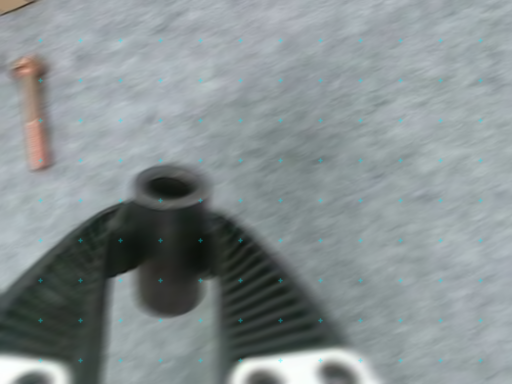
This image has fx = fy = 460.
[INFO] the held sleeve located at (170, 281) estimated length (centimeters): 4
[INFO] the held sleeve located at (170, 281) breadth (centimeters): 2
